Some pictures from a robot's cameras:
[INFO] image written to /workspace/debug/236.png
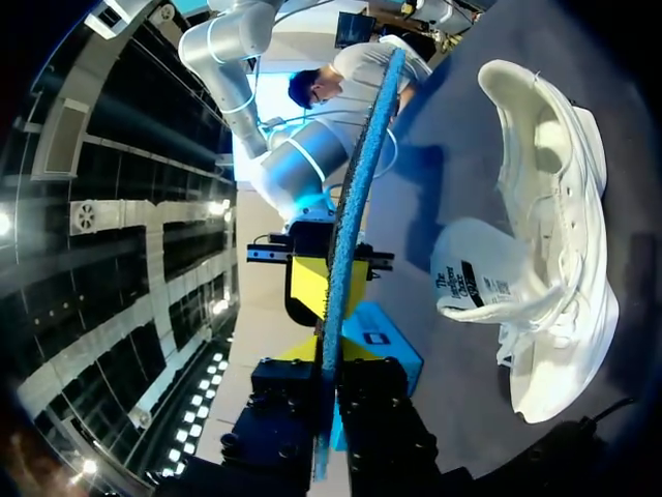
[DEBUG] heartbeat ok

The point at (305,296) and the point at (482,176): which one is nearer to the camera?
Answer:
point at (305,296)
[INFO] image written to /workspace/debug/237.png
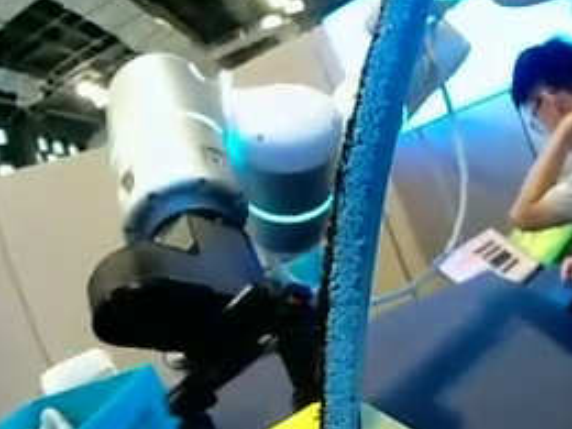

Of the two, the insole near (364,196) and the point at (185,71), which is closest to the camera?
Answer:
insole near (364,196)
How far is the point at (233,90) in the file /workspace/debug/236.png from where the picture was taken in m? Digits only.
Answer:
0.36
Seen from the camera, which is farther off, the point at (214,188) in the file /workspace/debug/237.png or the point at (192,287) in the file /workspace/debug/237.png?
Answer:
point at (214,188) in the file /workspace/debug/237.png
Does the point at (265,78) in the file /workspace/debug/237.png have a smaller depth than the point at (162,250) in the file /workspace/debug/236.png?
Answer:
yes
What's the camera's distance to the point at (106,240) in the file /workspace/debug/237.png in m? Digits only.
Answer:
2.72
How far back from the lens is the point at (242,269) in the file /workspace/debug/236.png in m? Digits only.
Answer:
2.53
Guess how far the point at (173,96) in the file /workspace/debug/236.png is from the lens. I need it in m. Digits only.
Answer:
3.10
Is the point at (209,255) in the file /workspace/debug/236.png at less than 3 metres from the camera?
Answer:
no
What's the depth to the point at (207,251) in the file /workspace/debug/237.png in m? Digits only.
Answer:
0.28
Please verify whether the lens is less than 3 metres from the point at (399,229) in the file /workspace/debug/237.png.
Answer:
yes
